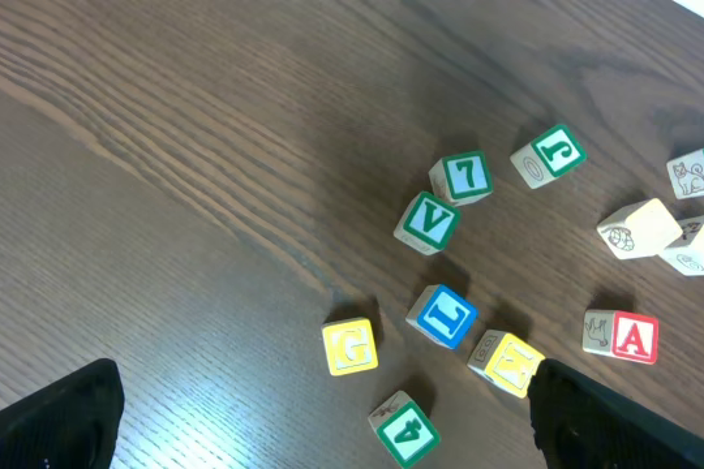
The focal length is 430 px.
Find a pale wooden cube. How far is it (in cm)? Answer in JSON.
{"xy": [639, 229], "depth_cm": 28.0}
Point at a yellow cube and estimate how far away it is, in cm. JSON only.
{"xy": [347, 334], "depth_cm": 26.3}
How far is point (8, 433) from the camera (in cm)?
6.3
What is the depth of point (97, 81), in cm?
31.3
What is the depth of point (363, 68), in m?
0.322
